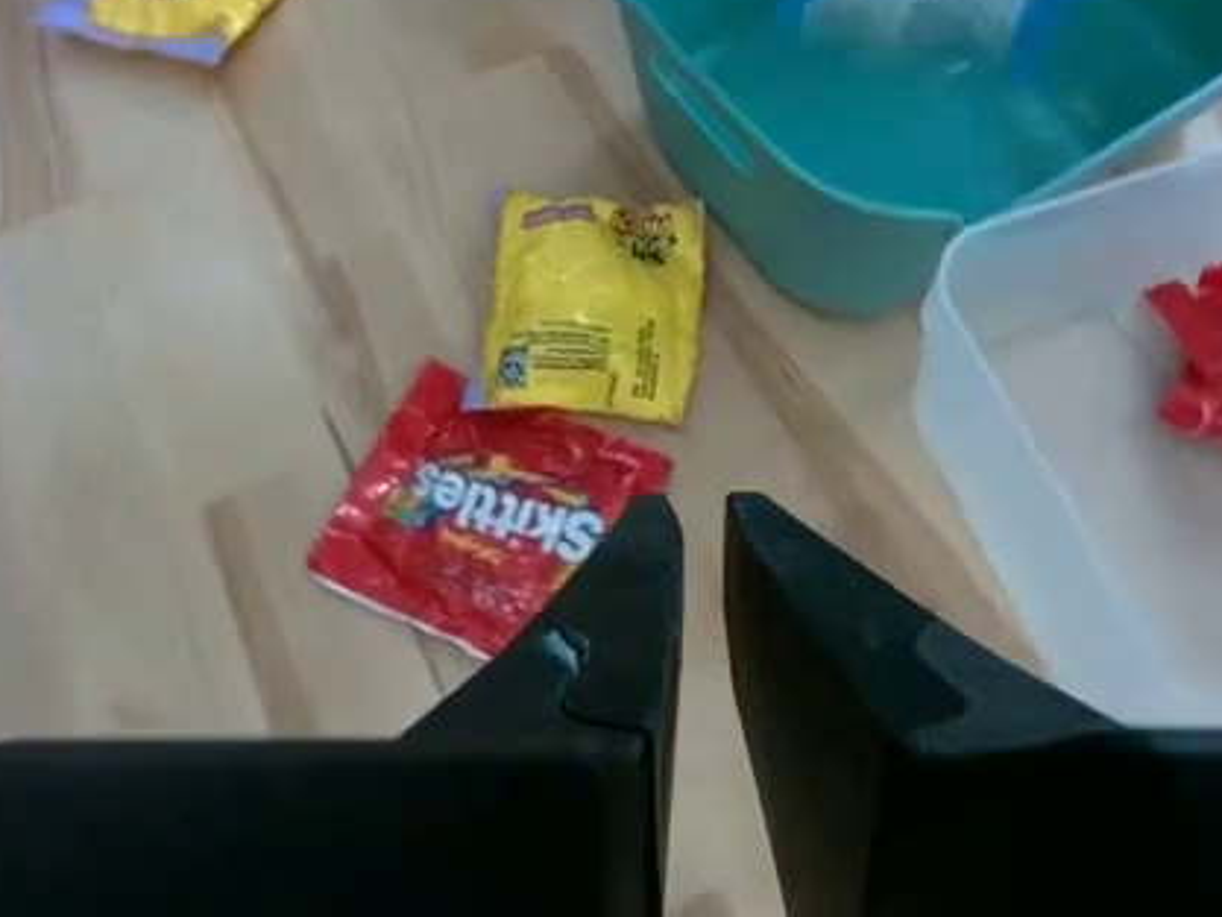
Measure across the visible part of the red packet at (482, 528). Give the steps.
Physical size: about 6.9 cm
Edge pixels: (431, 631), (542, 411)
Apparent size = sqrt((542 - 431)^2 + (631 - 411)^2) = 246 px
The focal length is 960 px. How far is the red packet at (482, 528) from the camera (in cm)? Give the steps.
Depth = focal length * physical size / apparent size = 960 * 6.9 / 246 = 26.9 cm
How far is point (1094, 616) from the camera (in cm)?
20.9
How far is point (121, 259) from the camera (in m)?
0.32
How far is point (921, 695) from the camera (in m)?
0.06
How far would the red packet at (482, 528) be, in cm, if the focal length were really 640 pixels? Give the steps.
Depth = focal length * physical size / apparent size = 640 * 6.9 / 246 = 18.0 cm
